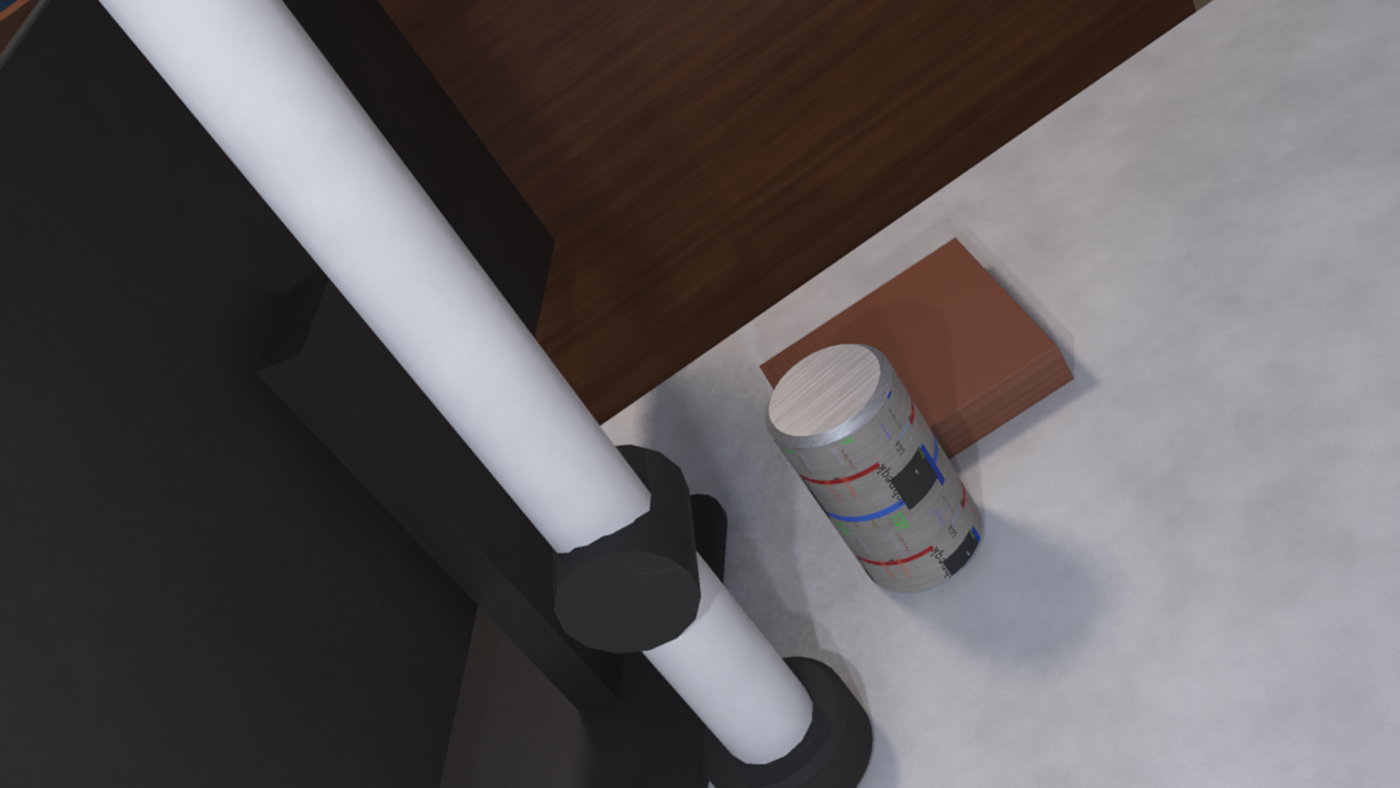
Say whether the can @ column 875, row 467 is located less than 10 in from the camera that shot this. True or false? false
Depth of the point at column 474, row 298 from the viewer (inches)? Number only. 22.3
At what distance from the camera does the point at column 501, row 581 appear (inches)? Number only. 30.7
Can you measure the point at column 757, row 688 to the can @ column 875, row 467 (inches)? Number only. 4.6
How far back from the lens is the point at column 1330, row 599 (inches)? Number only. 26.9
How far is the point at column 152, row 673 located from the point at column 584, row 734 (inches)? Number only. 11.7
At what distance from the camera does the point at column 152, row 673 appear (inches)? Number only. 23.0
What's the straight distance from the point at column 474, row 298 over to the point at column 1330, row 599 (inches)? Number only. 15.3
